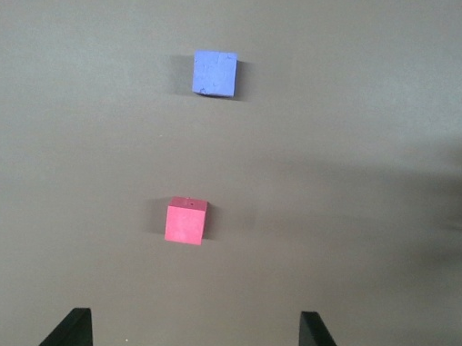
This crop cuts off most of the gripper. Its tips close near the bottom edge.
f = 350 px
Q: Advance the TCP 1000 mm along its approach direction: would it remain short of the red-pink cube @ (185, 222)?
A: no
Q: Give the distance from the end effector fingertips to the purple-blue cube @ (215, 74). (in millimetres) Just the number.
A: 423
Q: If you want to line up with the red-pink cube @ (185, 222), is it a left or a right move?
A: left
